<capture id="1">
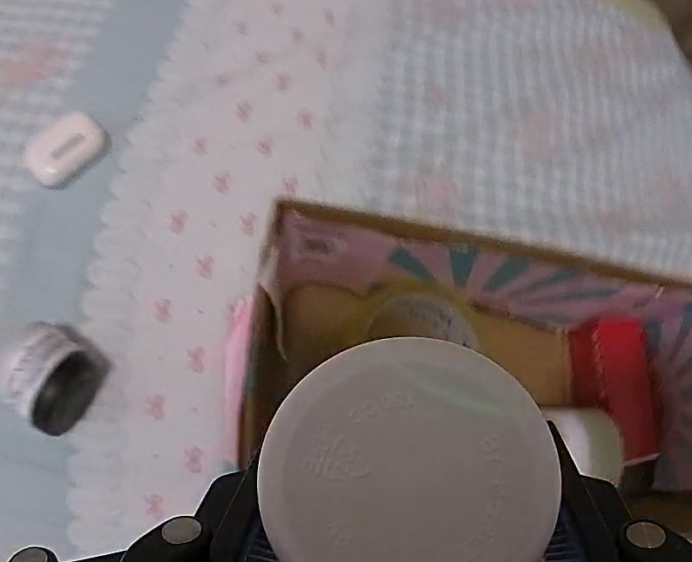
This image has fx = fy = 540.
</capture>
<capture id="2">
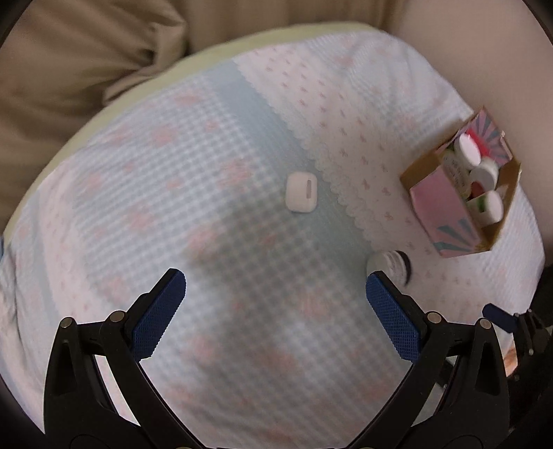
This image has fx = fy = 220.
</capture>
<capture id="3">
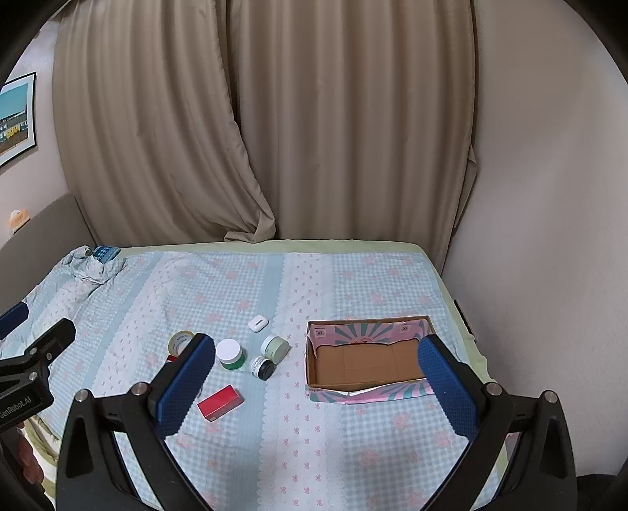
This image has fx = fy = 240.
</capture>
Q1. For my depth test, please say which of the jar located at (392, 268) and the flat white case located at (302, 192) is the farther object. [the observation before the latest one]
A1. flat white case

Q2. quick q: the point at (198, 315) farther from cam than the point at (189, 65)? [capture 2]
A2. no

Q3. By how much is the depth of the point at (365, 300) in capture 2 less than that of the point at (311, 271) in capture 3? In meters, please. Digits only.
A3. 0.591

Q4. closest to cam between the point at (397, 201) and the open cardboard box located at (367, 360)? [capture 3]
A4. open cardboard box located at (367, 360)

